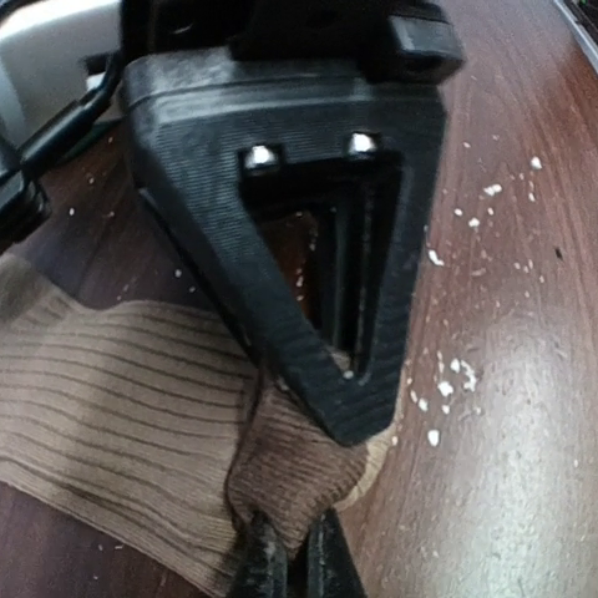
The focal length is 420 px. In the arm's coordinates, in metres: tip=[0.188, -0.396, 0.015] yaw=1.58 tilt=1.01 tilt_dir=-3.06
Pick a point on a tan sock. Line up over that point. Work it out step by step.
Tan sock: pixel (70, 399)
Spot straight below the gripper: (300, 526)
Gap right in the image ≈ -0.077 m
Gap up in the image ≈ 0.036 m
Image right, in the arm's axes = (cos(yaw), sin(yaw)) = (cos(1.58), sin(1.58)) = (-0.009, 1.000)
Image up, in the arm's axes = (-sin(yaw), cos(yaw)) = (-1.000, -0.009)
Move = gap right × image right + gap up × image up = -0.077 × (-0.009, 1.000) + 0.036 × (-1.000, -0.009) = (-0.035, -0.077) m
Target = tip + move = (0.188, -0.396) + (-0.035, -0.077) = (0.153, -0.473) m
Distance to move = √((-0.035)² + (-0.077)²) = 0.085 m
Lined up already (within 0.02 m)? 0.085 ≥ 0.02, so no
